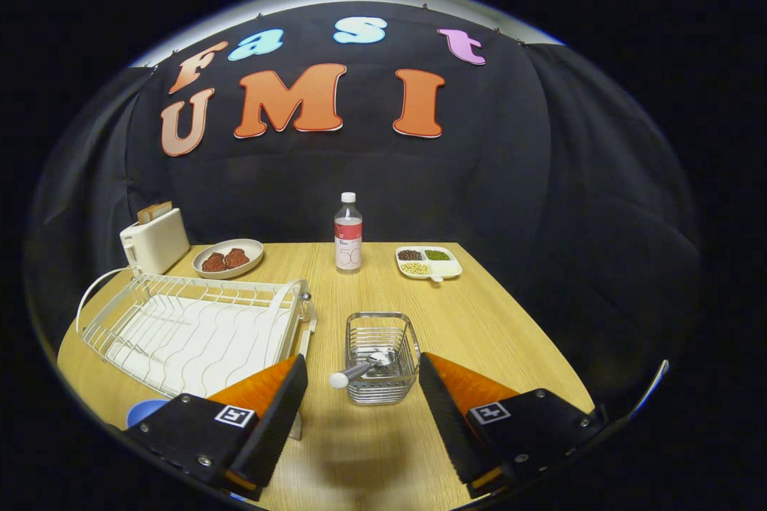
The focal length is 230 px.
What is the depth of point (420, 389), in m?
0.25
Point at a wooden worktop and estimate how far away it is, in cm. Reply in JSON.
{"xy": [489, 319], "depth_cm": 35.6}
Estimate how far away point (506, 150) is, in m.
0.56
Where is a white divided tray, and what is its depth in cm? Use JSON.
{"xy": [429, 262], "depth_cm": 52.4}
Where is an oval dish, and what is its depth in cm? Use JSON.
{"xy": [228, 257], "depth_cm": 53.4}
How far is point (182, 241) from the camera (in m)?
0.54
